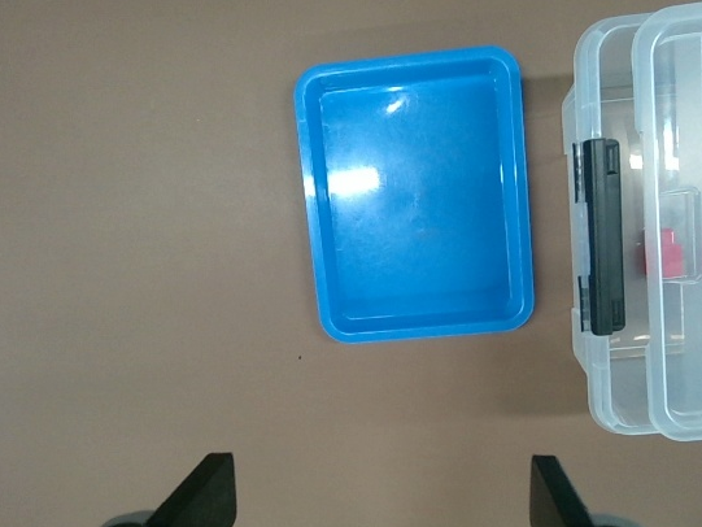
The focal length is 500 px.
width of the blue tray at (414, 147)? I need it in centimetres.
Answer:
26.5
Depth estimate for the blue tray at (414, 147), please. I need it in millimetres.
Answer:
616
